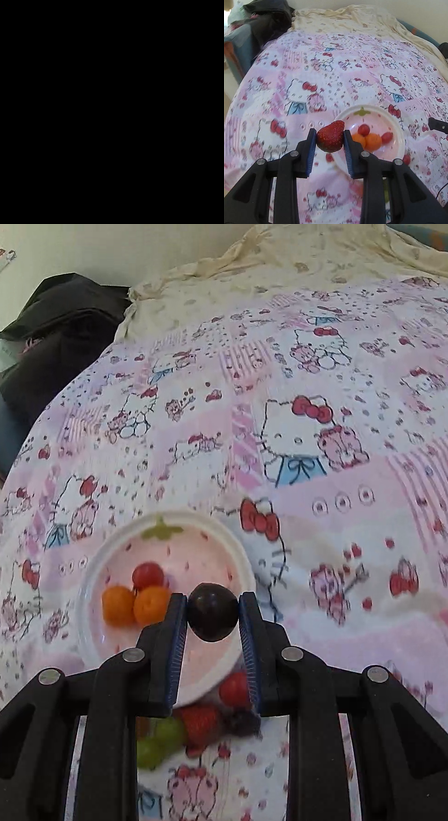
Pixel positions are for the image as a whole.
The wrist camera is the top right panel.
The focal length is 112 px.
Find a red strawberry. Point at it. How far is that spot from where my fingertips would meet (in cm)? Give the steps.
Where the fingertips would meet: at (329, 133), depth ≈ 13.1 cm
Red strawberry: at (330, 136), depth ≈ 10.8 cm
Forward = object depth − fingertip depth = 10.8 − 13.1 = -2.3 cm
Right of the fingertips ≈ 0.2 cm
Down from the fingertips ≈ -0.3 cm
Distance = √(forward² + right² + down²) = √((-2.3)² + 0.2² + (-0.3)²) = 2.3 cm
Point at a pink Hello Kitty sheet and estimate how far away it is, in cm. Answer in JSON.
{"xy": [328, 69], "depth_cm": 39.3}
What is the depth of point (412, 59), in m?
0.53
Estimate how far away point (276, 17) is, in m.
0.67
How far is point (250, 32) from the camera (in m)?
0.32
